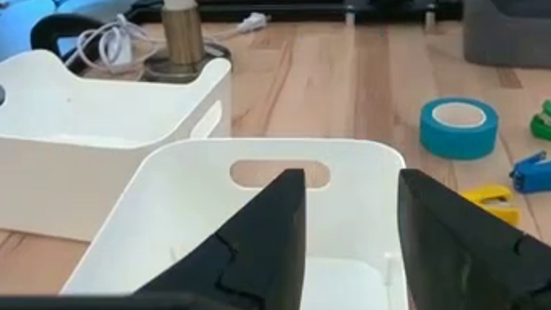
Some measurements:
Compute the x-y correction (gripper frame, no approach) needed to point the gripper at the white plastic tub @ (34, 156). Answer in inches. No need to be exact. Left 7 in and down 3 in.
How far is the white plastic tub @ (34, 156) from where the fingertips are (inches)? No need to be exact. 10 in.
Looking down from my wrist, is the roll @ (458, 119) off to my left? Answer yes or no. No.
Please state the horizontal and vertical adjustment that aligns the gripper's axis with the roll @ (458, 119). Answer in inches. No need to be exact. Right 4 in and down 4 in.
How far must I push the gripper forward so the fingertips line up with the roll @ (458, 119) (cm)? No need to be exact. 29 cm.
